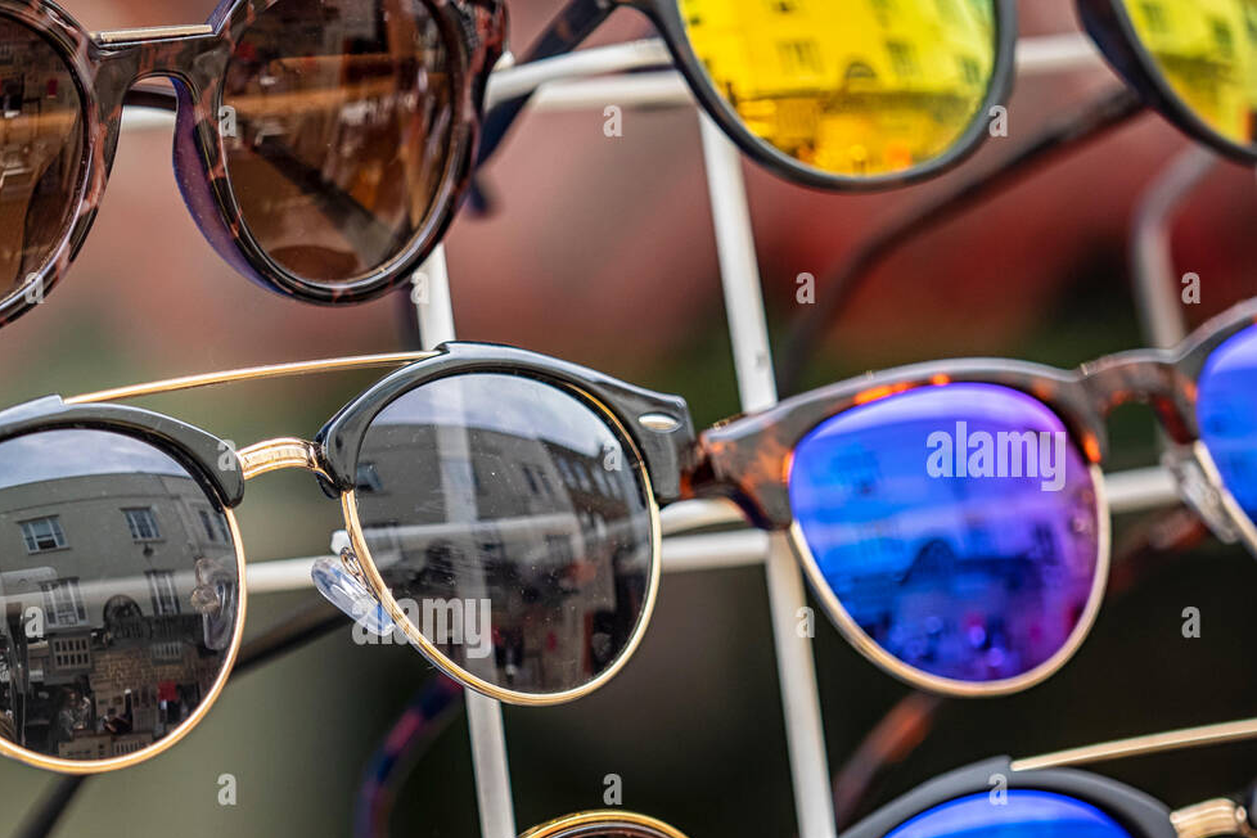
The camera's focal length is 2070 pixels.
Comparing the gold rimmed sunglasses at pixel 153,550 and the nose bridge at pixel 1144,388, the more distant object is the nose bridge.
